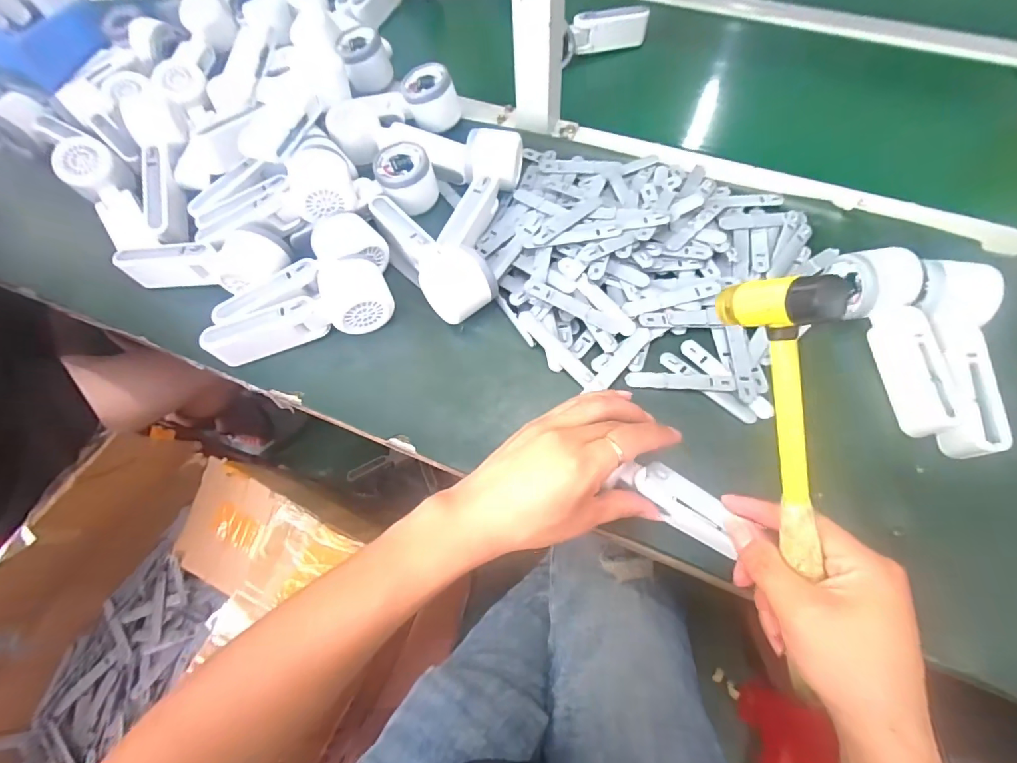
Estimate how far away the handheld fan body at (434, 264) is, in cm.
46.4
